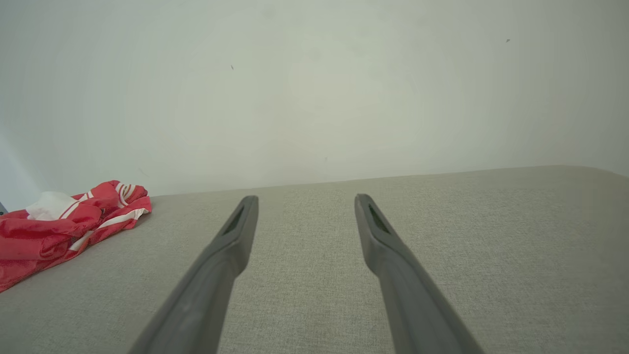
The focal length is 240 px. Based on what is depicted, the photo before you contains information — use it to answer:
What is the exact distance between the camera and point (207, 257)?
75 mm

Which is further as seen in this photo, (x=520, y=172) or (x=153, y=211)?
(x=153, y=211)

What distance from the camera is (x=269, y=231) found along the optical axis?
32.2 cm

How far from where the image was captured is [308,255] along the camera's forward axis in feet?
0.887

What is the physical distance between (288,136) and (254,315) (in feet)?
1.410

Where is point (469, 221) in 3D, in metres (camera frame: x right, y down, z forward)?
(0.182, 0.053, 0.280)

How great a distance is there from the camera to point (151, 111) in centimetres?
62.5

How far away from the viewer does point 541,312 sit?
0.578ft

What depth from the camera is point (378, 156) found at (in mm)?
564

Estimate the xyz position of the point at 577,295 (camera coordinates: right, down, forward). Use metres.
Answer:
(0.212, 0.096, 0.181)

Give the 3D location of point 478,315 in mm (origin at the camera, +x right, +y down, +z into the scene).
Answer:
(129, 109, 184)

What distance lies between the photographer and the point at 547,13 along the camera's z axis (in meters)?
0.401

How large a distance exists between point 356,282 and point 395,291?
178 mm

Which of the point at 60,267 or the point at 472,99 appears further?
the point at 472,99

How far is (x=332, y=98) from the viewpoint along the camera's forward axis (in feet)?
1.740

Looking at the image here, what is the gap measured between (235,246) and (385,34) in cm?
51.4

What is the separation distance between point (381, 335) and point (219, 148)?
22.57 inches

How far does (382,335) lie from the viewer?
185 millimetres

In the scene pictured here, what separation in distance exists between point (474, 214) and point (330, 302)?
20.7cm

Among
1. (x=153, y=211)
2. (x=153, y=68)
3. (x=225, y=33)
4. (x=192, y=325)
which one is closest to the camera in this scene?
(x=192, y=325)

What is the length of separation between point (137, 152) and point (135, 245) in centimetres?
44.8

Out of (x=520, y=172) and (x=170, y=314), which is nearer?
(x=170, y=314)

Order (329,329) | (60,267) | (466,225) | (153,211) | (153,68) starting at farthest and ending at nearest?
(153,68) → (153,211) → (60,267) → (466,225) → (329,329)
